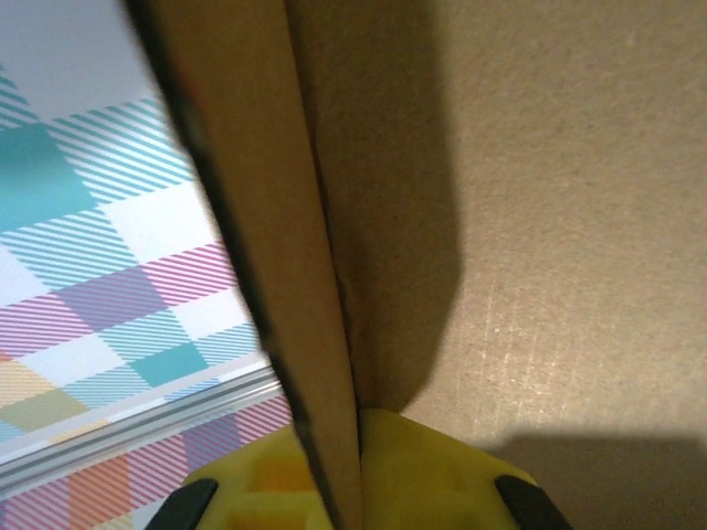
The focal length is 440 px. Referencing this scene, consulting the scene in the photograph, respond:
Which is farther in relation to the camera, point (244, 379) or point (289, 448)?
point (244, 379)

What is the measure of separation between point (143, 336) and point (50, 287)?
0.14 m

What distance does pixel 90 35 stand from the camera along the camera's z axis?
283mm

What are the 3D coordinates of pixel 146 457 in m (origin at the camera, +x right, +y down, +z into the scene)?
(-0.318, 0.301, 0.678)

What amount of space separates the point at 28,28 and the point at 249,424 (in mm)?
598

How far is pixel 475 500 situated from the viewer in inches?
2.28

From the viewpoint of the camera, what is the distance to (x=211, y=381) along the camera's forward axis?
700mm

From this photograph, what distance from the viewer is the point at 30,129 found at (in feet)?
1.03

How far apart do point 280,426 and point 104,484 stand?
0.904ft

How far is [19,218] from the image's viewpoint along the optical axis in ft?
1.19

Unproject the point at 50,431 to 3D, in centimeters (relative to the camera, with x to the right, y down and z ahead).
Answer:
(-43.7, 24.2, 63.0)

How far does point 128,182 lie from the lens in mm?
375

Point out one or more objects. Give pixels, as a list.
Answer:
- thin upright cardboard wall [276,220]

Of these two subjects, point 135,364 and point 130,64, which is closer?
point 130,64

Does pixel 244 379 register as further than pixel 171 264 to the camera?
Yes

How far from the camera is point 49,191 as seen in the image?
1.164 feet

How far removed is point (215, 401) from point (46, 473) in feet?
0.88

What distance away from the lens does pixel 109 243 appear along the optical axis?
0.42m
